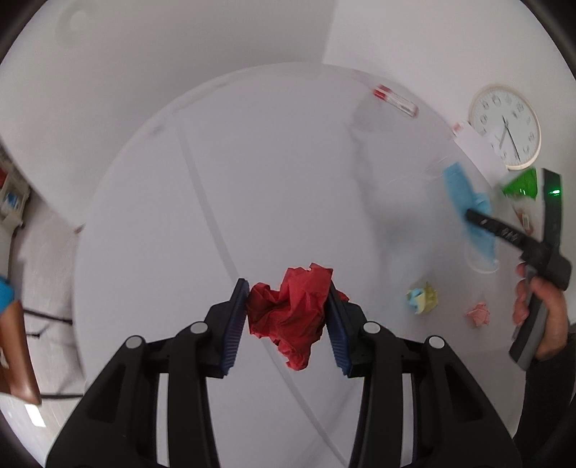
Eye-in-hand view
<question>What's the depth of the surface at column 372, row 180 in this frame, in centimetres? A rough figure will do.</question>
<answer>approximately 33cm</answer>
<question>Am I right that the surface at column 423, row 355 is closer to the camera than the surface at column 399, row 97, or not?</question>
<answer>yes</answer>
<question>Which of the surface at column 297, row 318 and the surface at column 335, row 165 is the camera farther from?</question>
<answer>the surface at column 335, row 165</answer>
